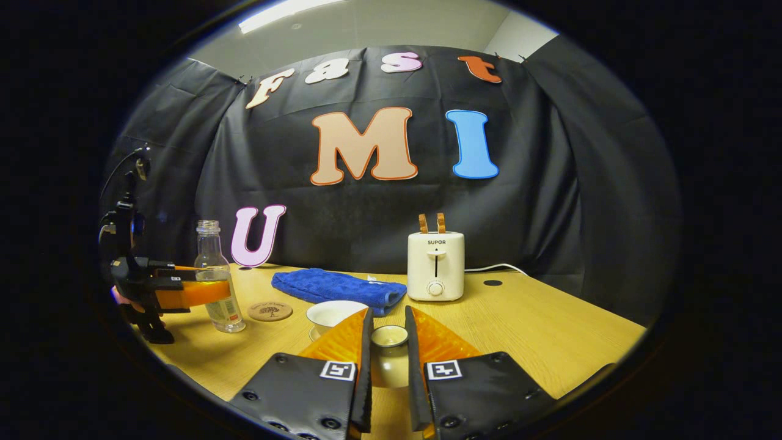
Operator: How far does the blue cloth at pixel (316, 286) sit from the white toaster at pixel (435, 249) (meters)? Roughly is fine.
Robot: approx 0.29 m
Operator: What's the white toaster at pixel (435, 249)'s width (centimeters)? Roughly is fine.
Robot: Best guess: 12 cm.
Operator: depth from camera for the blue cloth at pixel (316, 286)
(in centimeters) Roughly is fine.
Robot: It's 41 cm away.
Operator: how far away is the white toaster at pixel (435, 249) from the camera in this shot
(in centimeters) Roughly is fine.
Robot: The white toaster at pixel (435, 249) sits about 40 cm away.
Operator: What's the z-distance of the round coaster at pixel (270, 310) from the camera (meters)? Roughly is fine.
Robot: 0.31 m.
